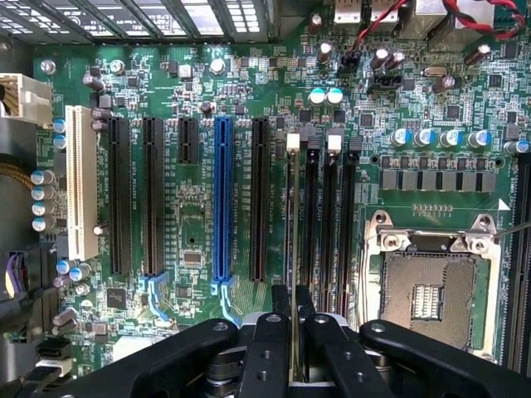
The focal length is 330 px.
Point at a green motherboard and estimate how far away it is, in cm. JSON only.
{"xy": [369, 182], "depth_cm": 18.1}
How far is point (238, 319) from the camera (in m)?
0.189
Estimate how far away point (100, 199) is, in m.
0.192
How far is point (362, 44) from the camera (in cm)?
17.5
